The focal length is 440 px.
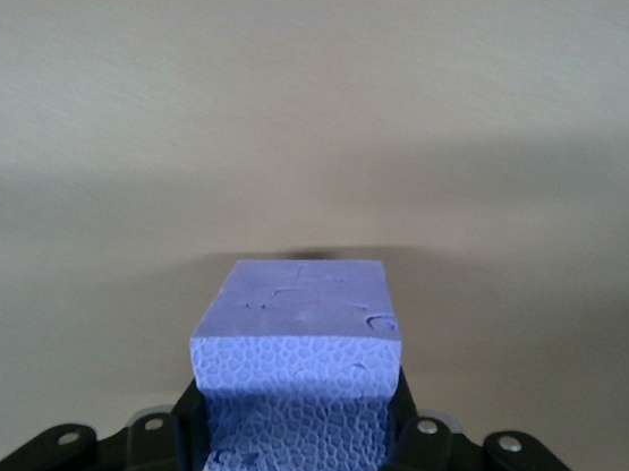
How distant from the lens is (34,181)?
0.212m

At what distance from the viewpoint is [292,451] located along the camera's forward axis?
0.133 metres

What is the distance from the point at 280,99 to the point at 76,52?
0.306ft

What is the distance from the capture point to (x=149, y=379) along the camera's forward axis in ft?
0.767

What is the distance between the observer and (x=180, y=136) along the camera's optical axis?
0.206 m

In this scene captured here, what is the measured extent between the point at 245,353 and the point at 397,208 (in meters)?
0.113

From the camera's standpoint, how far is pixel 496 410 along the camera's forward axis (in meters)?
0.234

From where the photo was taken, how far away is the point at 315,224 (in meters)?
0.214

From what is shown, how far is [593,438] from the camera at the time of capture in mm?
237

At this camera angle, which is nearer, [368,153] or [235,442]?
[235,442]

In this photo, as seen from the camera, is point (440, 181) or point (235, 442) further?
point (440, 181)

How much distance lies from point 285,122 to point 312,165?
2.3 centimetres

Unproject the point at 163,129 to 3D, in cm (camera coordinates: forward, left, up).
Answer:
(20.5, 7.0, 4.9)

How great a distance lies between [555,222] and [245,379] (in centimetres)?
16.8

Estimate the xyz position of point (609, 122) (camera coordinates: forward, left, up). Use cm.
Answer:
(19.9, -13.8, 5.3)

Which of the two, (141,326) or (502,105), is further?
(141,326)

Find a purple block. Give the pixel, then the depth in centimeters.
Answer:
[298, 335], 12.5 centimeters

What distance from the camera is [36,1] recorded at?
19.4 cm
